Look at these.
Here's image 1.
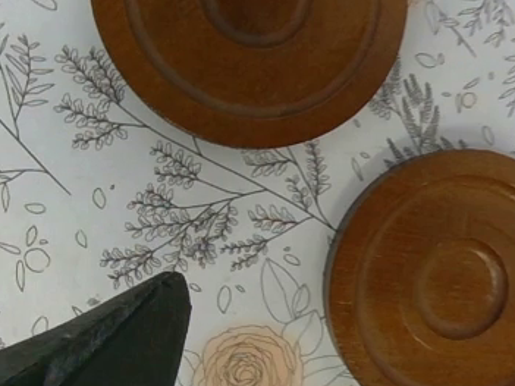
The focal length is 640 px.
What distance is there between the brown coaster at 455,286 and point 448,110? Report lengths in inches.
2.8 inches
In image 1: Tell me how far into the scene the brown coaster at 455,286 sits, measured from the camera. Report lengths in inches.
9.5 inches
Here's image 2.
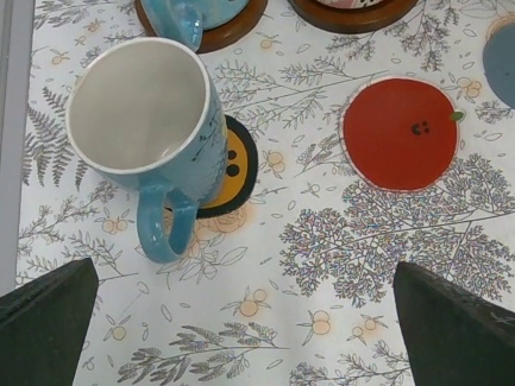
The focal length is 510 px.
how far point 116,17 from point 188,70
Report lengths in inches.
7.3 inches
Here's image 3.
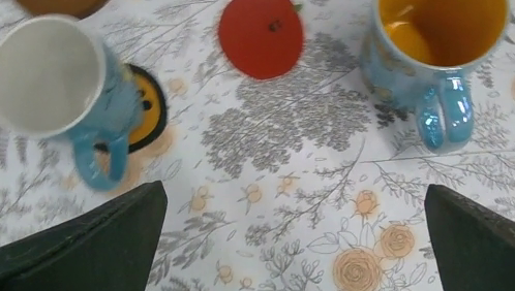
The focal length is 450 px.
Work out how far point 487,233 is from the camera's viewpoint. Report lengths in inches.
3.8 inches
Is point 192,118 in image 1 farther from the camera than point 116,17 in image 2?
no
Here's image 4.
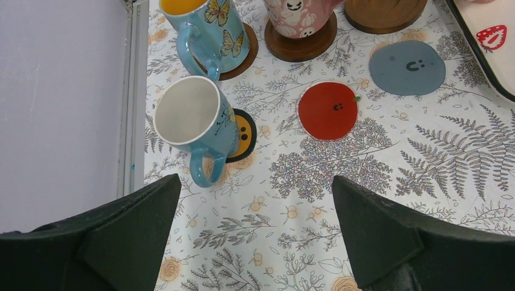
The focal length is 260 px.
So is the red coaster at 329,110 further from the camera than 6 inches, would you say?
yes
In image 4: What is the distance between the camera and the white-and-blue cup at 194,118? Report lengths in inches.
13.0 inches
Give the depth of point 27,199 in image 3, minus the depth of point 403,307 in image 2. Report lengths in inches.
10.4 inches
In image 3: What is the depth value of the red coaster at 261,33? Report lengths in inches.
15.6 inches
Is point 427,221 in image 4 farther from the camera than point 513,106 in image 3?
no
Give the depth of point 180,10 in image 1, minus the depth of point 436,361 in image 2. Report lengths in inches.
4.3 inches
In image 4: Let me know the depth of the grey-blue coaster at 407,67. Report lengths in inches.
13.2 inches
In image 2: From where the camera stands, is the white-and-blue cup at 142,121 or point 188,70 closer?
point 188,70
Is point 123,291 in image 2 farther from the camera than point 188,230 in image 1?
yes
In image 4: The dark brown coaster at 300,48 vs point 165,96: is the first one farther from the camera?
yes
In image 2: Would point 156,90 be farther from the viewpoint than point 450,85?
no
